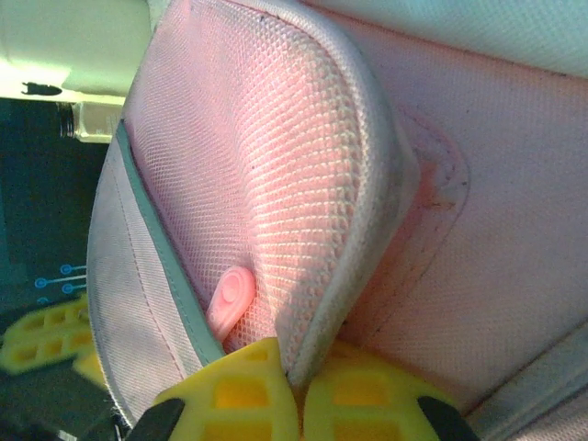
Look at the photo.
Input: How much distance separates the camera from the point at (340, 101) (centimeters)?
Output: 7.2 cm.
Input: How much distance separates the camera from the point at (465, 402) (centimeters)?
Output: 7.8 cm.
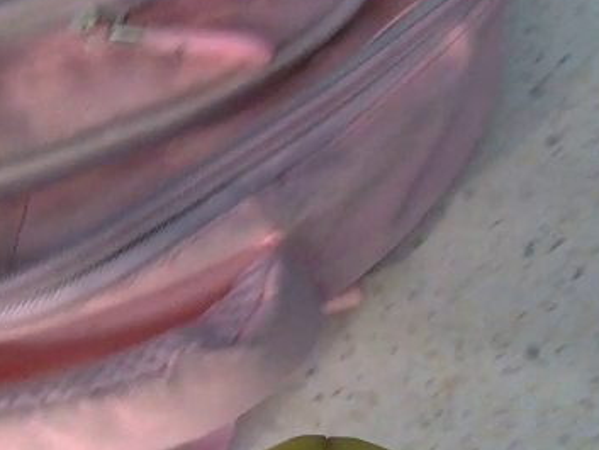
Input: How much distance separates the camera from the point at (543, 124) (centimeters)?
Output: 21.3 cm.
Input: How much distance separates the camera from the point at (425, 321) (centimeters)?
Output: 20.7 cm.
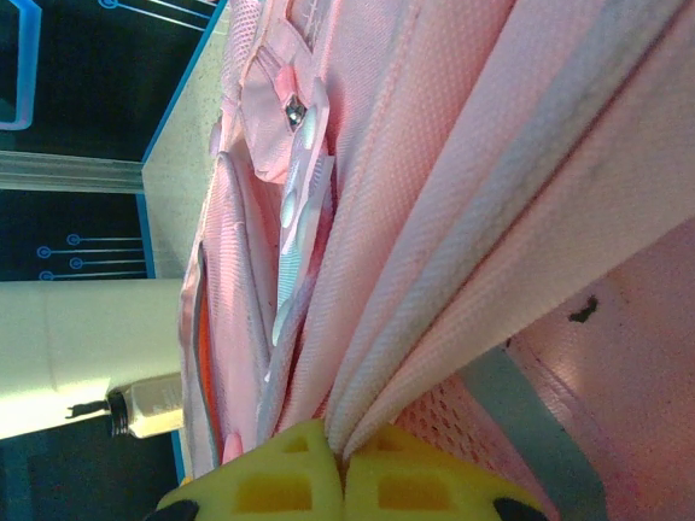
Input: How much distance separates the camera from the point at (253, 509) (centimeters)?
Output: 6.9 cm.
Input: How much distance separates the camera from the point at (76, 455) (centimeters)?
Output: 60.0 cm.
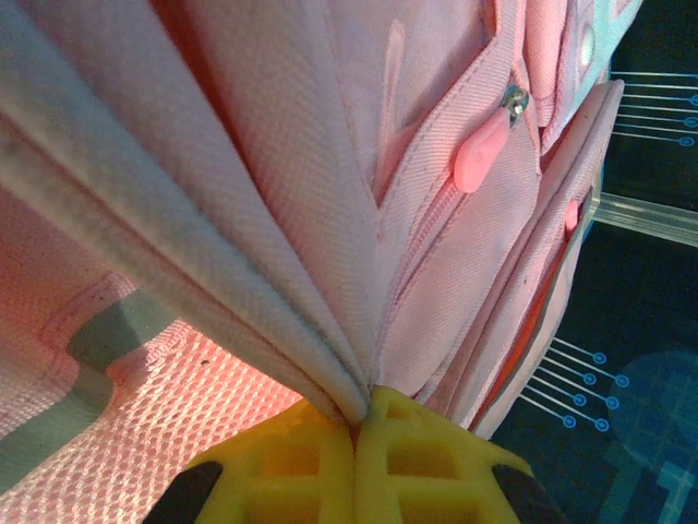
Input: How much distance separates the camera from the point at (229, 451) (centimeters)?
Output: 6.6 cm.
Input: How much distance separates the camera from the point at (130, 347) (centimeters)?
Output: 8.2 cm.
